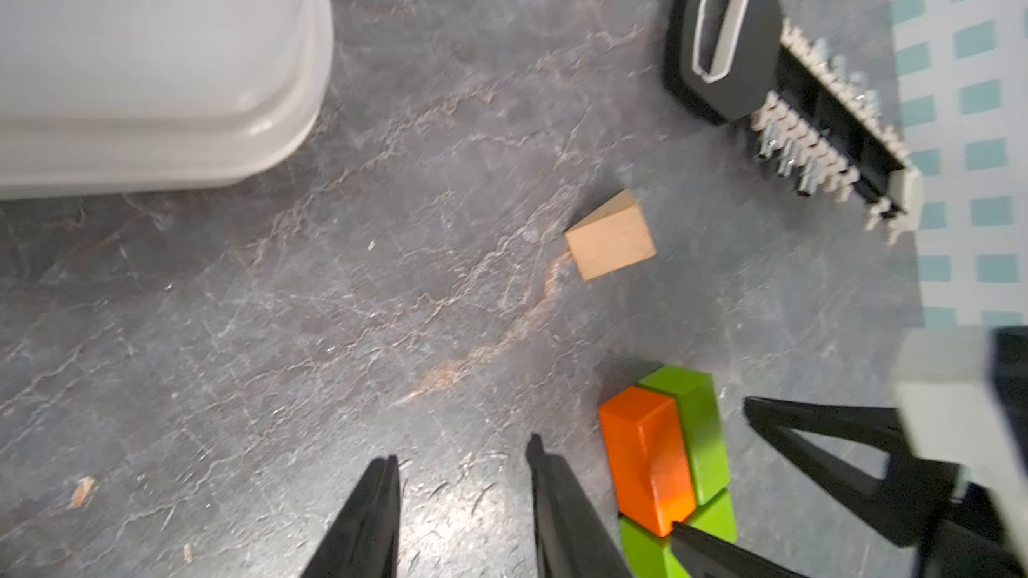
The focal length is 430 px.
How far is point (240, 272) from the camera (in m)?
0.16
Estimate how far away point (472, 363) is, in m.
0.21
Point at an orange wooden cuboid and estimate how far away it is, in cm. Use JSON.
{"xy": [642, 429], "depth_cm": 21.9}
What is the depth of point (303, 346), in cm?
17.0
